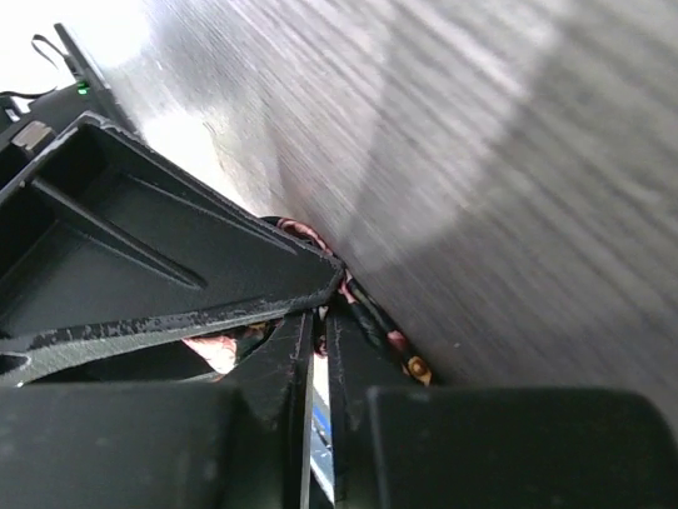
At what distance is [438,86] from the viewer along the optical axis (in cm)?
6.4

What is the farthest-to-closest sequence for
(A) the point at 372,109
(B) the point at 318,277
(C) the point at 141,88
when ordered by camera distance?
(C) the point at 141,88 → (B) the point at 318,277 → (A) the point at 372,109

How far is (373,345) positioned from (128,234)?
69 mm

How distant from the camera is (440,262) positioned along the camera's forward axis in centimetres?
8.8

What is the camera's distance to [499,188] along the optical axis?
6.4 cm

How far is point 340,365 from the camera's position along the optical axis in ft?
0.311

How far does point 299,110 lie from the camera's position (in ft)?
0.347

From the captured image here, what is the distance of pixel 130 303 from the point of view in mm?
121

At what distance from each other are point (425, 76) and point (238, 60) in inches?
2.79

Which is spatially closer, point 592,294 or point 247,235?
point 592,294

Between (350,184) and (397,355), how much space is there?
0.143 feet

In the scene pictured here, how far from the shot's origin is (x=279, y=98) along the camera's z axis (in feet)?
0.368

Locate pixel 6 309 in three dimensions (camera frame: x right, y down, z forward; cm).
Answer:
(-8.1, 1.3, 11.6)

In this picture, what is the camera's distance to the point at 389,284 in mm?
114

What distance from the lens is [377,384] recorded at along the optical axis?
8.4 cm

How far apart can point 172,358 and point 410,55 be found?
0.125 meters

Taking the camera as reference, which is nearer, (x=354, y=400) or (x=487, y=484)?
(x=487, y=484)

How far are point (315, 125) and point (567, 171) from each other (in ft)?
0.199

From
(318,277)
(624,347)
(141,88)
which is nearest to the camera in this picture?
(624,347)

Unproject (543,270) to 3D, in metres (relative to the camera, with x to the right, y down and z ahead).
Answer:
(0.027, 0.002, 0.065)

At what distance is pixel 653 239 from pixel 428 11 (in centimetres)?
3.6

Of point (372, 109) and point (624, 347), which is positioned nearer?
point (624, 347)

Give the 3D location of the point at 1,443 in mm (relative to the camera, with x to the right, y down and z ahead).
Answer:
(-22, 13, 32)
